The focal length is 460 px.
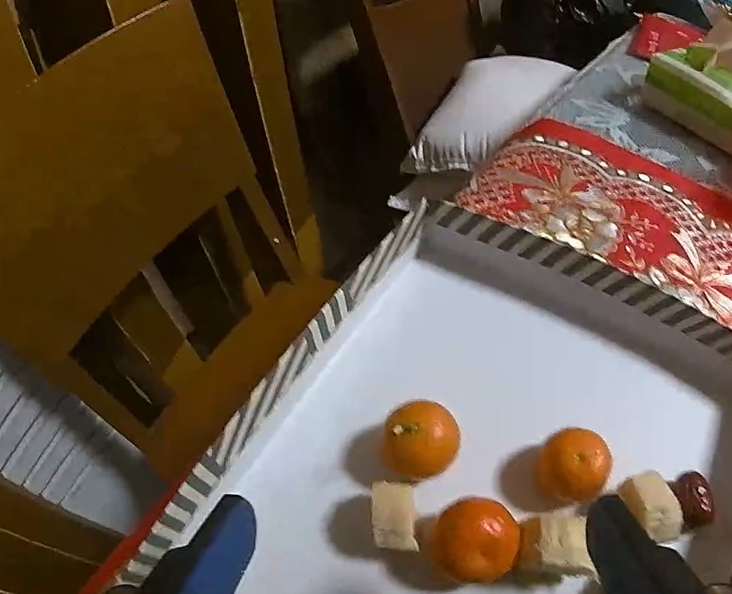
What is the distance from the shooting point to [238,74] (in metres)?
0.589

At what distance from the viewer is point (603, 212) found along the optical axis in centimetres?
29.4

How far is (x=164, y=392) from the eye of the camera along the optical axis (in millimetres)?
663

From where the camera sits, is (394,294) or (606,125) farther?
(606,125)

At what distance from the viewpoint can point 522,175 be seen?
32.4 centimetres

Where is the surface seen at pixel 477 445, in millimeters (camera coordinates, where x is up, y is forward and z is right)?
(-67, 196, 50)

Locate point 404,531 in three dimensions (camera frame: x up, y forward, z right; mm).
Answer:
(-87, 156, 13)

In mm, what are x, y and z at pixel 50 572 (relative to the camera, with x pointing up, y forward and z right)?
(-381, 488, -502)

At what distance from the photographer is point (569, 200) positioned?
0.303 m

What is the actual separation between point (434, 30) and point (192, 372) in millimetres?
720

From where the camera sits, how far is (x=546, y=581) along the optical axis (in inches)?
5.97

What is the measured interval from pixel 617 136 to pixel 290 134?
1.715 feet

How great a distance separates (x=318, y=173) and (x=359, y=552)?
753 mm

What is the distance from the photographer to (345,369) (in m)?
0.229

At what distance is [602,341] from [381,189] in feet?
2.234

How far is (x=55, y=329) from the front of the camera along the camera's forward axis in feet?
1.378

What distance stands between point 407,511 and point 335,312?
9.8 cm

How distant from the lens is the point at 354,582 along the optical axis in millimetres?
163

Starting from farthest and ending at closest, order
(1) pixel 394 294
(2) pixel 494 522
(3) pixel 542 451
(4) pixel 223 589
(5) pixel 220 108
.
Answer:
(5) pixel 220 108 → (1) pixel 394 294 → (3) pixel 542 451 → (2) pixel 494 522 → (4) pixel 223 589

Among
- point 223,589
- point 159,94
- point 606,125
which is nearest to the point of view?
point 223,589

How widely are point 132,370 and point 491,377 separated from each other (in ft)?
1.877

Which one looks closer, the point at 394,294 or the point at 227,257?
the point at 394,294

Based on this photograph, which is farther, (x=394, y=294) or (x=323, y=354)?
(x=394, y=294)
